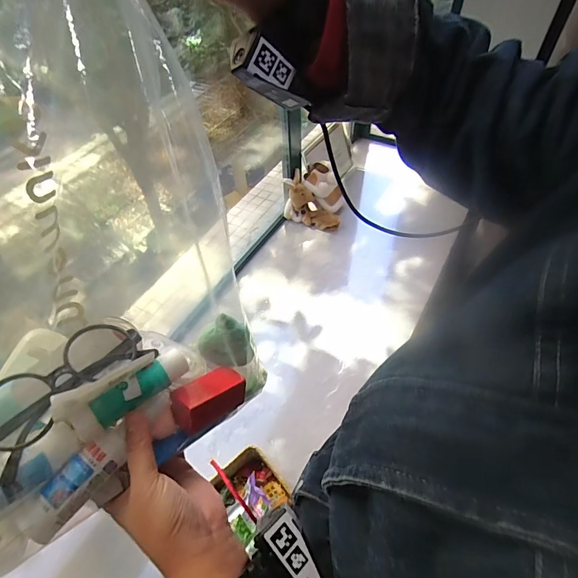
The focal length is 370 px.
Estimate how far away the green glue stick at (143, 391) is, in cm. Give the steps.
Opposite edges: (95, 418), (185, 356)
Actual size ≈ 8.4 cm
Apparent size = √((185 − 95)² + (418 − 356)²) = 109 px
Distance from the camera = focal length × actual size ÷ apparent size = 370 × 8.4 ÷ 109 = 28.5 cm
